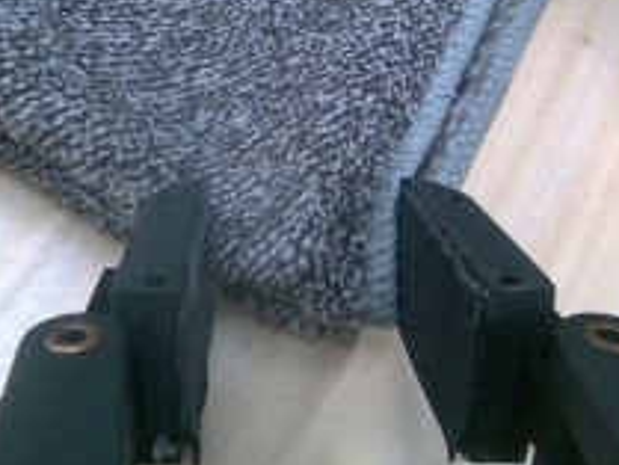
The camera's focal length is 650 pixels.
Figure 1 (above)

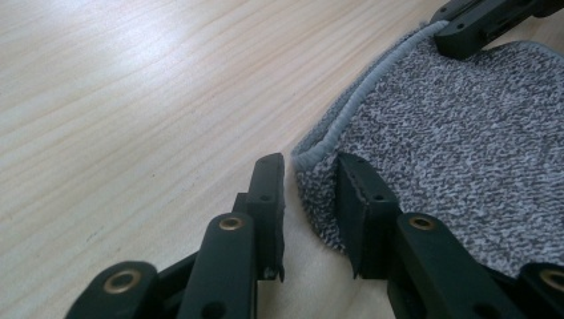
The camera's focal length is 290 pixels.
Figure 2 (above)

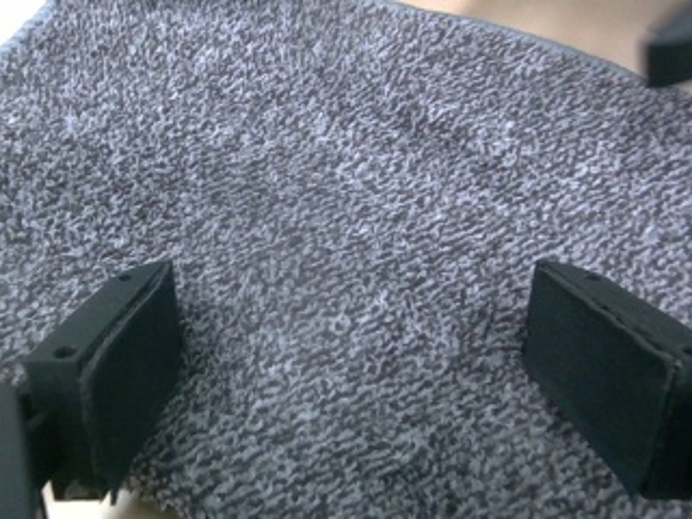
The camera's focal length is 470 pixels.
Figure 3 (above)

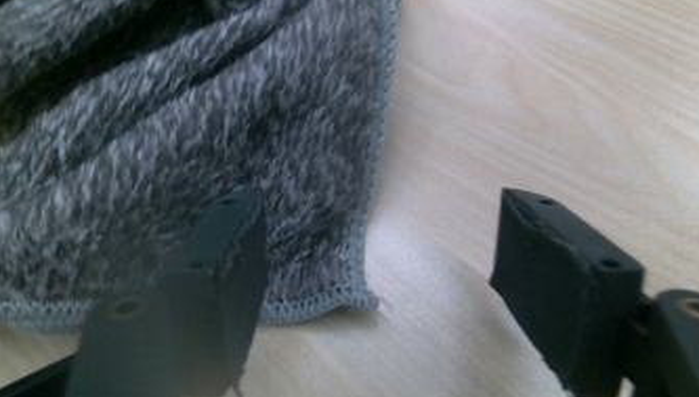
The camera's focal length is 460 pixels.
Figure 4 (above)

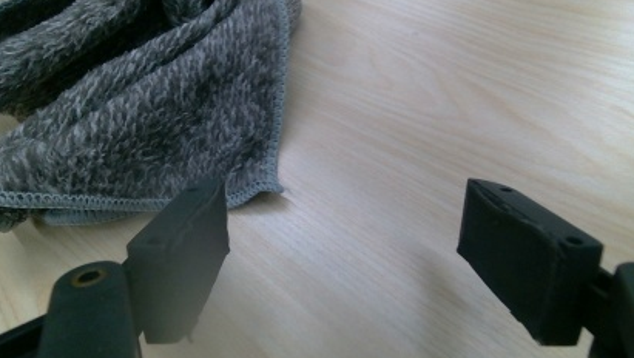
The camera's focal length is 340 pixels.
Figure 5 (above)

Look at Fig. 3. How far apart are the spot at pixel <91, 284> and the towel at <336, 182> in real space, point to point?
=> 5.7 cm
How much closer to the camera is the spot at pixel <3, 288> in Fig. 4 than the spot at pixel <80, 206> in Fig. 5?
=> 2.4 cm
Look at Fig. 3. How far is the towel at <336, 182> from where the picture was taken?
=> 10.9 cm
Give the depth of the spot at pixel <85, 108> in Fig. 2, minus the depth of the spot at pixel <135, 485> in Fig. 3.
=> 5.6 cm
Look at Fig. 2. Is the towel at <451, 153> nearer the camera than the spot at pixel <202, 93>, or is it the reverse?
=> the towel at <451, 153>
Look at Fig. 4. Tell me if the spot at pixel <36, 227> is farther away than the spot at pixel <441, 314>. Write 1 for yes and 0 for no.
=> 0
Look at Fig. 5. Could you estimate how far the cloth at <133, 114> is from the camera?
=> 12.3 cm
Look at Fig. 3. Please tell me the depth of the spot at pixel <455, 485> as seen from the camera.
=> 8.1 cm
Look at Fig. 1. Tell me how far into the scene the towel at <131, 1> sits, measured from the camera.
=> 11.2 cm
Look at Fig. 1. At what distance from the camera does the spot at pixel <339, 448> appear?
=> 11.2 cm
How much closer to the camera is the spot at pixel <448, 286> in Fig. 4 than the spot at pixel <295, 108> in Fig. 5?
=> 4.4 cm
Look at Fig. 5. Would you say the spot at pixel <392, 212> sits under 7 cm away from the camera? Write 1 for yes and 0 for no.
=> 0
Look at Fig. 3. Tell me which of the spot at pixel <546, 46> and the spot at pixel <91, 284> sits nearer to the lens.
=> the spot at pixel <91, 284>
